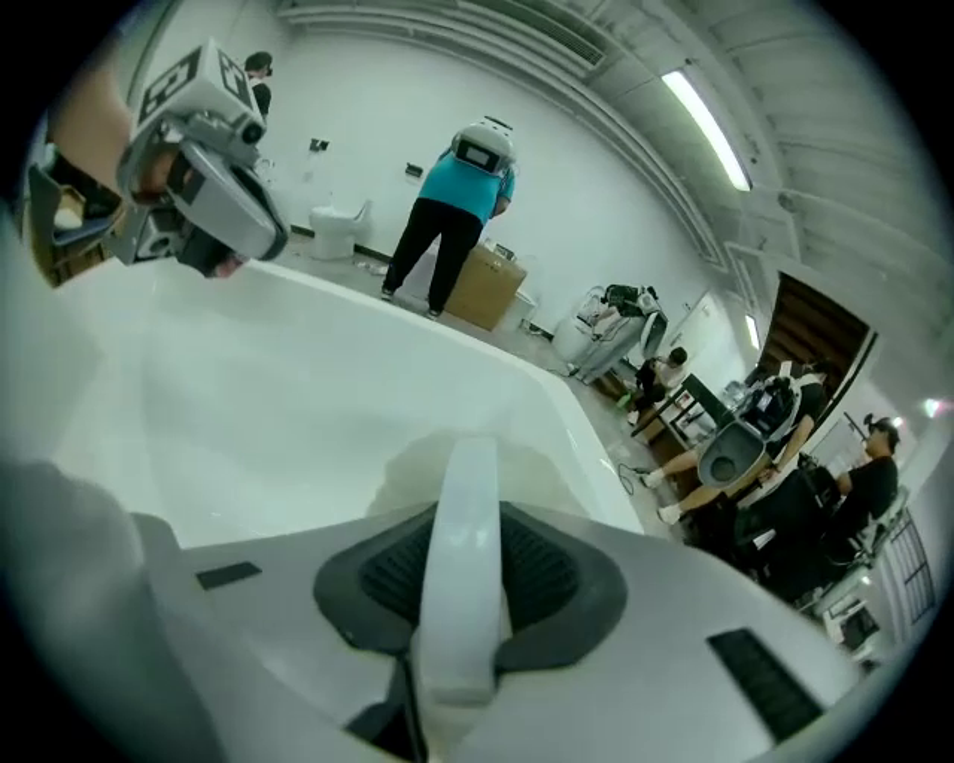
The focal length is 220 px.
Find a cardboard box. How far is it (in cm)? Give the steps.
Pixel: (485, 288)
Endpoints: (469, 322), (502, 256)
Apparent size = sqrt((502 - 469)^2 + (322 - 256)^2) = 74 px
Physical size: about 61.9 cm
Depth = focal length * physical size / apparent size = 220 * 61.9 / 74 = 184.0 cm
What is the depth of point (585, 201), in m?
1.883
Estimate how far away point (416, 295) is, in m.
1.795
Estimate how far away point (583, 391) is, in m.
2.167
